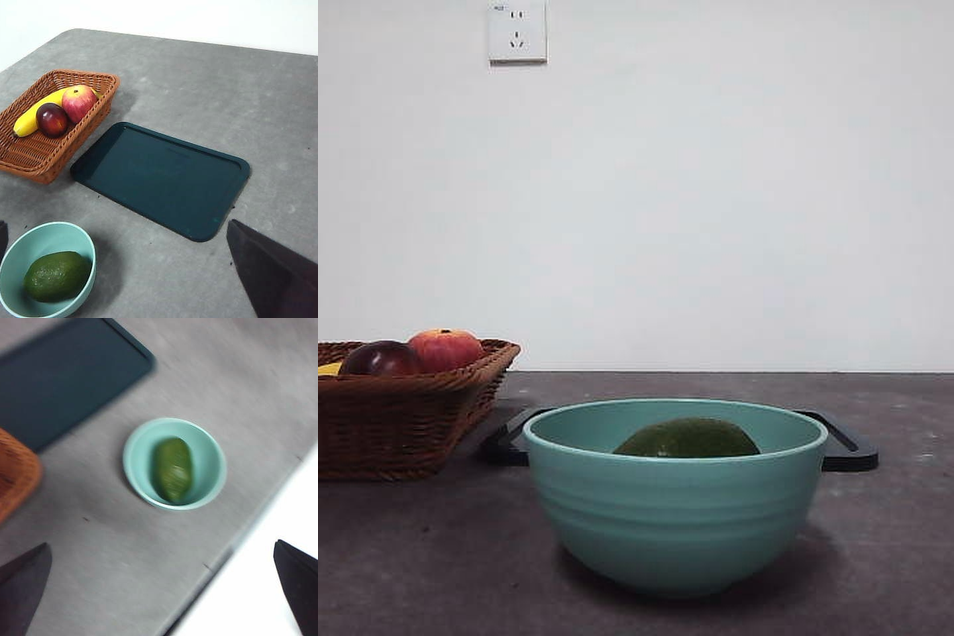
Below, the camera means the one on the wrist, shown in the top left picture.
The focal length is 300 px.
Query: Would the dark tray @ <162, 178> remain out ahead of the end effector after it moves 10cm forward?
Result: Yes.
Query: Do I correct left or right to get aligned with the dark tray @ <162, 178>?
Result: Right.
